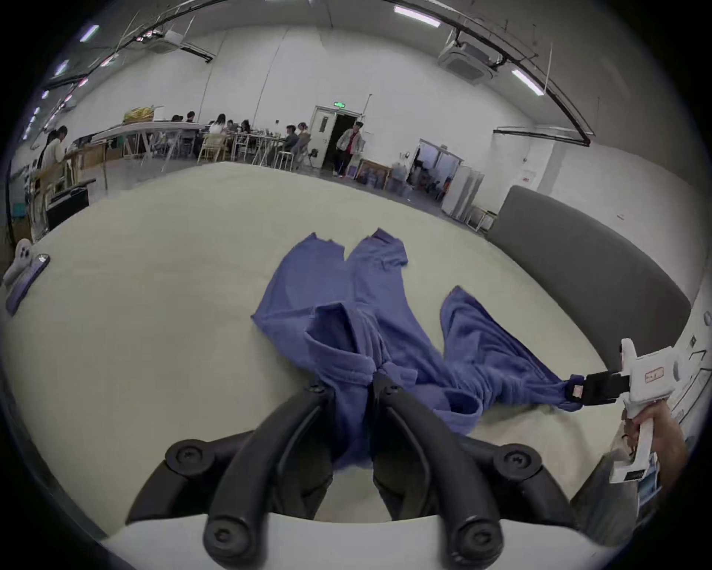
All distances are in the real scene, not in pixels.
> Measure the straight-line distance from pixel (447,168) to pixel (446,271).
8267 mm
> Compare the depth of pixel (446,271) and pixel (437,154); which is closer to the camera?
pixel (446,271)
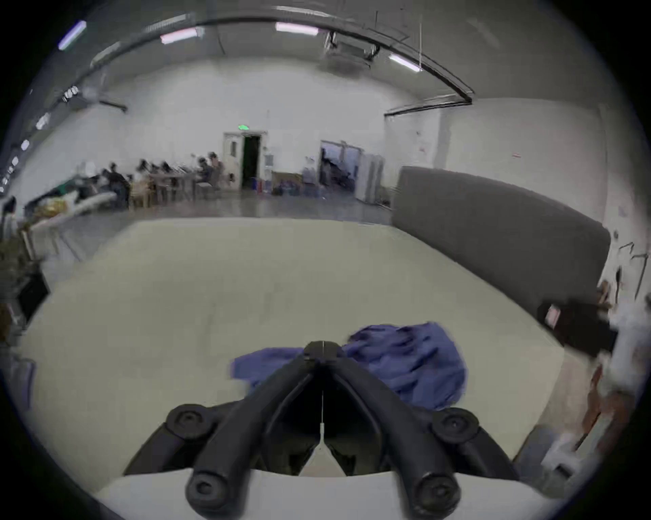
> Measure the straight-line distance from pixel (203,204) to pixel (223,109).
4069 mm
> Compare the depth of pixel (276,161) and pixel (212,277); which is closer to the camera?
pixel (212,277)
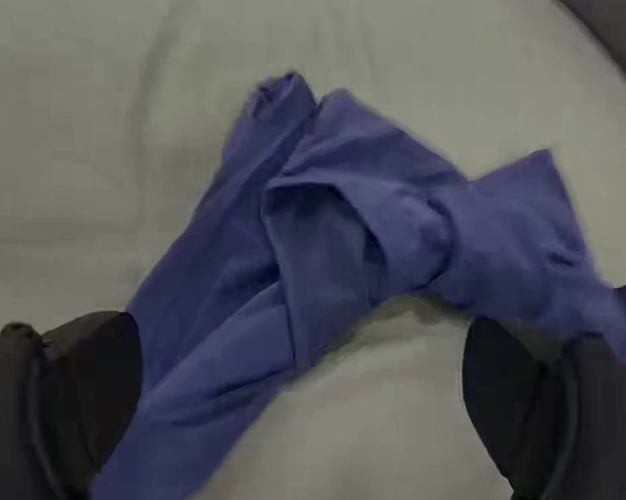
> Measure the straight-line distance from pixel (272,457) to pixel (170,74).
255 mm
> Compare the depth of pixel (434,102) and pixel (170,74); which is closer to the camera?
pixel (170,74)
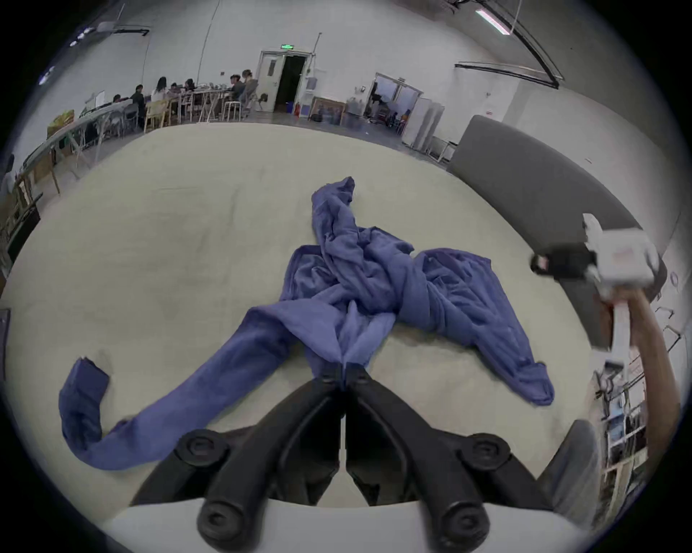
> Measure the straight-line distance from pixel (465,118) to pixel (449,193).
8470 mm
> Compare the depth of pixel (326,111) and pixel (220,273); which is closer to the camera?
pixel (220,273)
